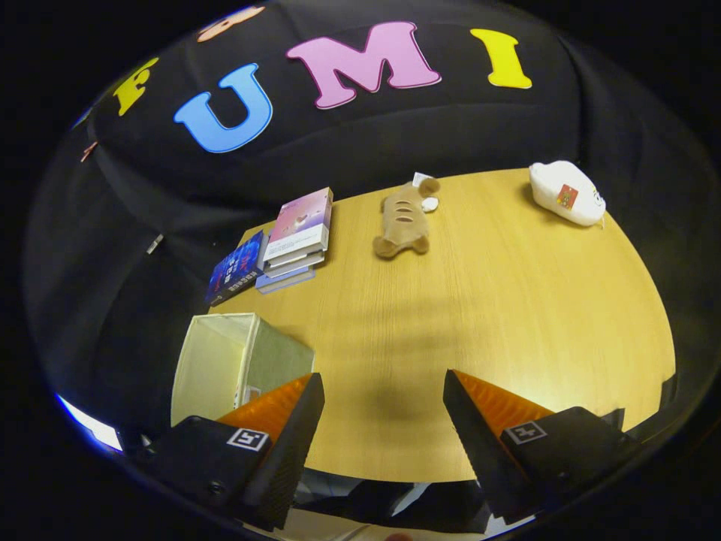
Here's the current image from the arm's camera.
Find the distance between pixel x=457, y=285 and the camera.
41.4 centimeters
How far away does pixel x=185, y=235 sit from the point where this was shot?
94.8 centimeters
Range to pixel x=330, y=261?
60.2 centimeters
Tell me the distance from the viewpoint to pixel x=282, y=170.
72.9 centimeters
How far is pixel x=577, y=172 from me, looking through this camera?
33.0 centimeters
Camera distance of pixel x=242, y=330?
39.1 centimeters
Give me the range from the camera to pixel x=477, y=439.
7.1 centimeters
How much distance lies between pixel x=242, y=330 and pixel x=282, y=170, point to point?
60.2 centimeters
